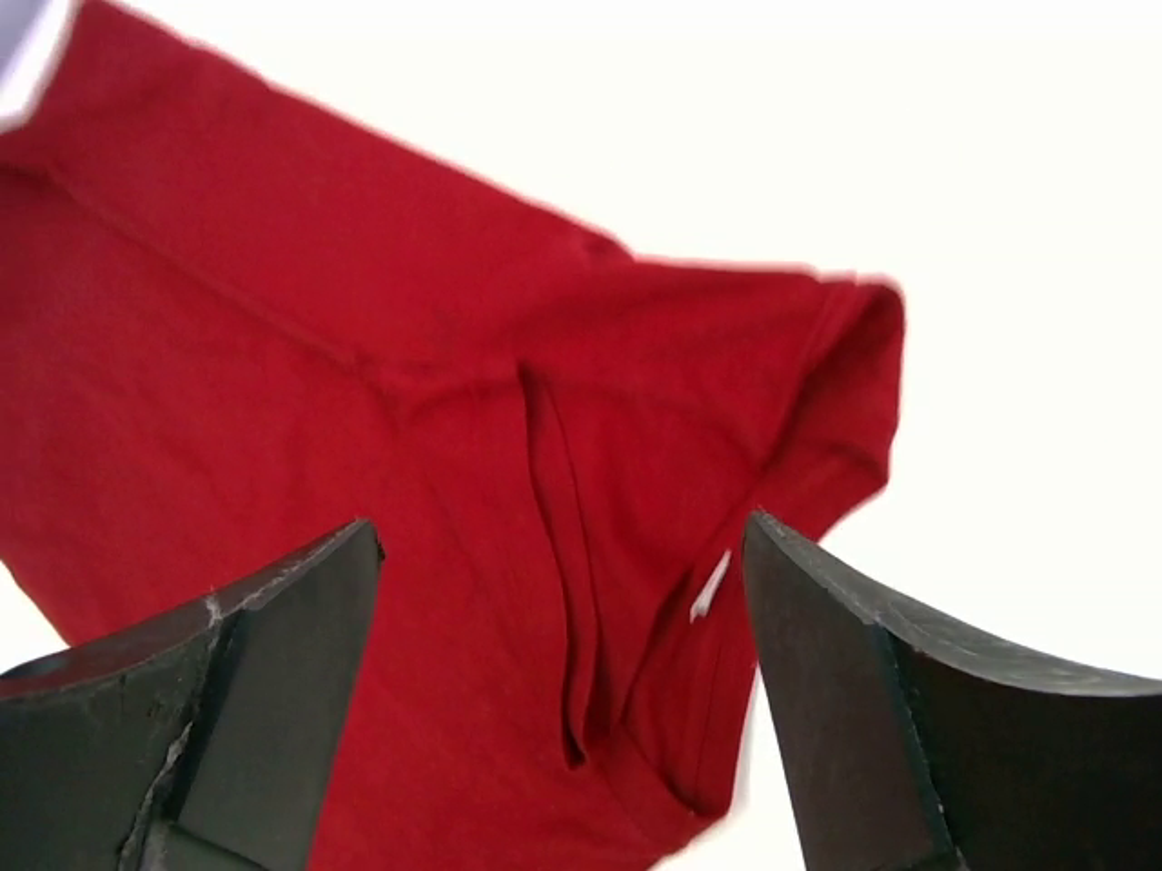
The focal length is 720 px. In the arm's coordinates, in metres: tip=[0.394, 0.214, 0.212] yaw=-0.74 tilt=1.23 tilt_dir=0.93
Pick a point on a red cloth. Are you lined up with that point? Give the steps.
Red cloth: at (280, 327)
Going straight down, the gripper lands at: (686, 615)
Gap right in the picture ≈ -0.220 m
Gap up in the picture ≈ 0.167 m
Picture right, in the arm's axes = (cos(yaw), sin(yaw)) = (cos(-0.74), sin(-0.74)) = (0.738, -0.674)
Picture up, in the arm's axes = (-sin(yaw), cos(yaw)) = (0.674, 0.738)
Move = gap right * picture right + gap up * picture up = -0.220 * (0.738, -0.674) + 0.167 * (0.674, 0.738) = (-0.050, 0.272) m
Goal = tip + move = (0.394, 0.214) + (-0.050, 0.272) = (0.344, 0.486) m
Length of the move = sqrt((-0.050)^2 + 0.272^2) = 0.277 m
Lined up (within 0.02 m)? 0.277 >= 0.02, so no
